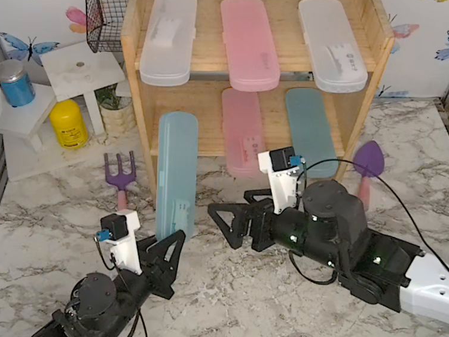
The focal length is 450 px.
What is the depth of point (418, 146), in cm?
114.3
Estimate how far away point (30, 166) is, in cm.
109.0
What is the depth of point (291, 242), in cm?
63.0
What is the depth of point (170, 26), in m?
0.72
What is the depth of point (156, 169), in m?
0.73
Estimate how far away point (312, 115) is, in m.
0.91
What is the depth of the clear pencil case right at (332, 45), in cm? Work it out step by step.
Edge pixels: (307, 51), (356, 39)
True size ≈ 7.8 cm
Size in the image = √((356 - 307)² + (51 - 39)²) = 50 px
Depth = focal length × true size / size in the image = 450 × 7.8 / 50 = 70.2 cm
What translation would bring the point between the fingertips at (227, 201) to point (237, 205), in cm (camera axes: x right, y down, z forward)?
1.1, -0.6, -9.6
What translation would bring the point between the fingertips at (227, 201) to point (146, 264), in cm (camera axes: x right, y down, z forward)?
-12.1, 8.3, -7.0
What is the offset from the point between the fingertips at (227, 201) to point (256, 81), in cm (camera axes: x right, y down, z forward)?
4.0, -18.4, -7.1
